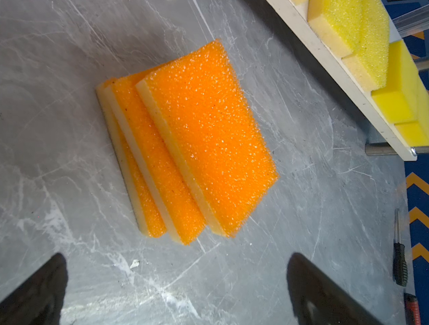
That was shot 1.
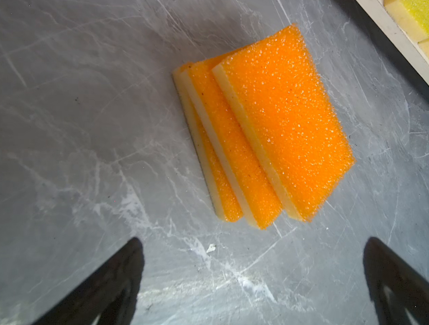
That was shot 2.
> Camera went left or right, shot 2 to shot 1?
right
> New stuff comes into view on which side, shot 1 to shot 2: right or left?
left
